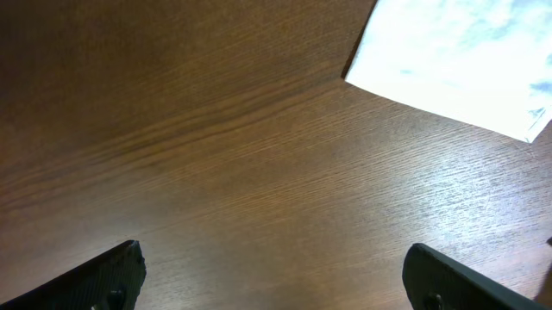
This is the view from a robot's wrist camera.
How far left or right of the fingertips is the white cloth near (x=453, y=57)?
5.8 in right

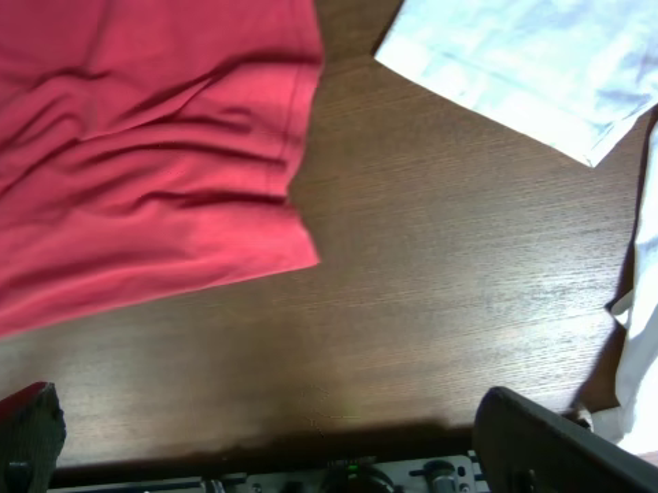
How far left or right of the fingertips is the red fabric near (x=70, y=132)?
6.5 in left

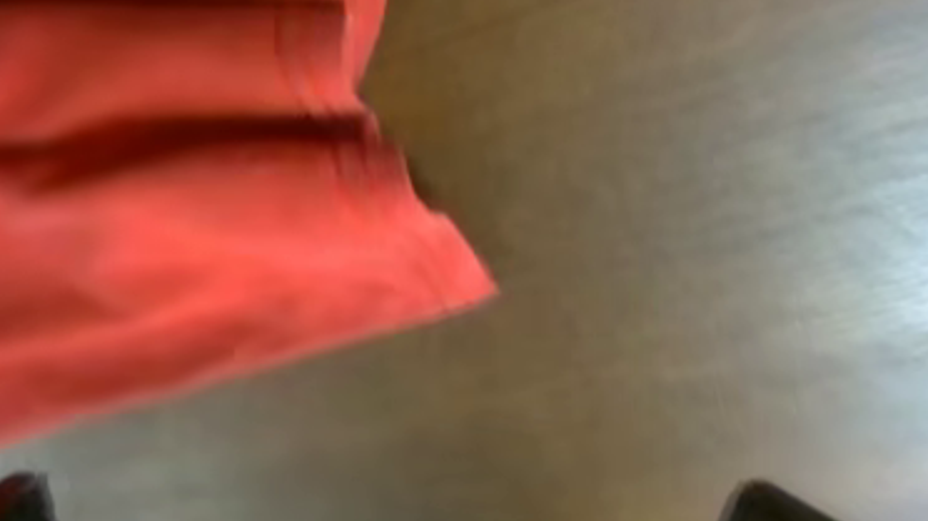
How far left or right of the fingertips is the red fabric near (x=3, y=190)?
3.8 in left

